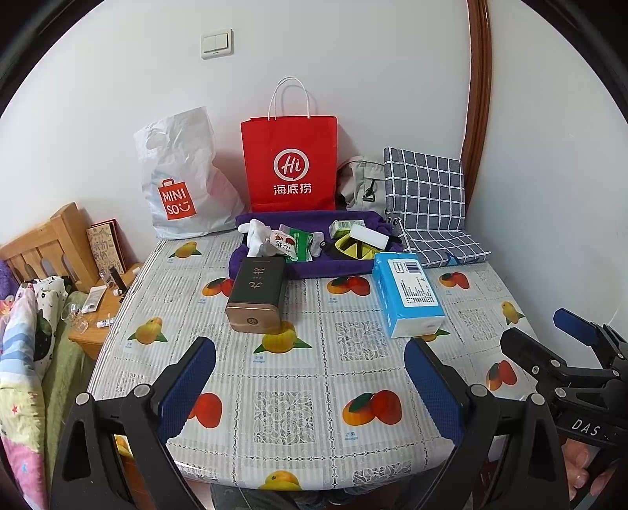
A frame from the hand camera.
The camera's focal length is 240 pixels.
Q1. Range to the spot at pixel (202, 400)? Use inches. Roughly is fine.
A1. 11 in.

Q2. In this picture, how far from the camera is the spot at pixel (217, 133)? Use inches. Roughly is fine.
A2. 22 in.

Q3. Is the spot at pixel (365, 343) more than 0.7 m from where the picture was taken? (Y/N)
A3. N.

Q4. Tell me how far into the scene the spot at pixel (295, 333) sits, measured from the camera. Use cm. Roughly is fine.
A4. 38 cm.

